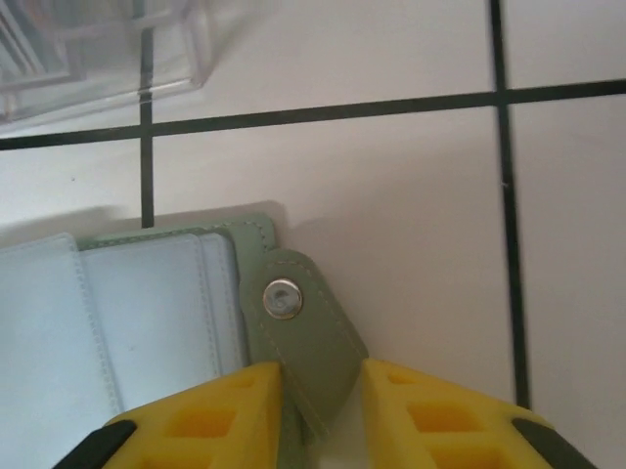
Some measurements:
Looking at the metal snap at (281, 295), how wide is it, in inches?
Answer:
0.4
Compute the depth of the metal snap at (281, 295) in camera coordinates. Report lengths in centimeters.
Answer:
9.9
